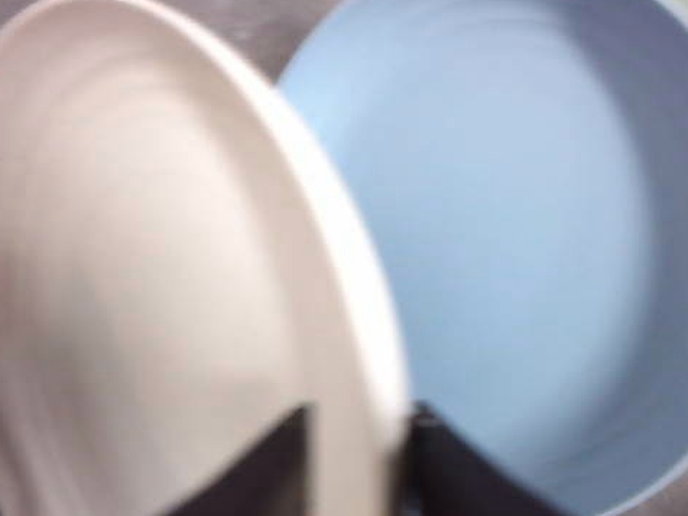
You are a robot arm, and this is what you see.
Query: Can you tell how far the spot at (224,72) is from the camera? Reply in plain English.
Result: The distance between the lens and the spot at (224,72) is 13.6 centimetres.
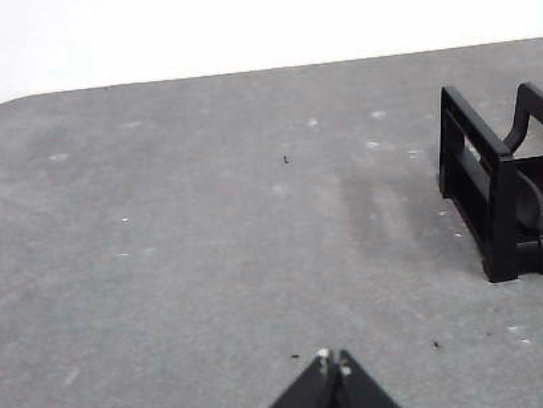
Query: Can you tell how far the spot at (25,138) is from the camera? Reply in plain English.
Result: The distance between the lens and the spot at (25,138) is 63.5 centimetres.
